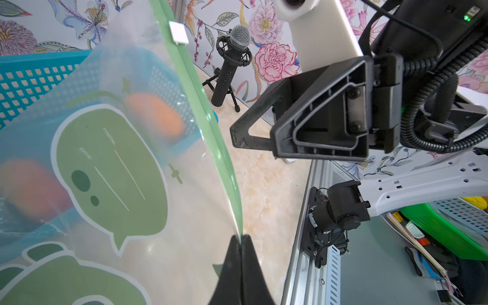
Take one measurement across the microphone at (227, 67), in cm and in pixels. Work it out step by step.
True span ≈ 22.5 cm
Opposite edges: (218, 106), (238, 25)
Span in pixels = √((238 − 218)² + (106 − 25)²) = 83 px
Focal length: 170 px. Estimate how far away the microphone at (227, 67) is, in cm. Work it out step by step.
Depth = focal length × true span / span in pixels = 170 × 22.5 / 83 = 46.1 cm
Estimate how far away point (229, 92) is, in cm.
57.5
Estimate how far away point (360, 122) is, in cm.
11.3
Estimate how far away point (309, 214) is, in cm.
46.5
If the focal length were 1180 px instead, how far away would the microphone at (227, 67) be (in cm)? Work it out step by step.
Depth = focal length × true span / span in pixels = 1180 × 22.5 / 83 = 319.9 cm
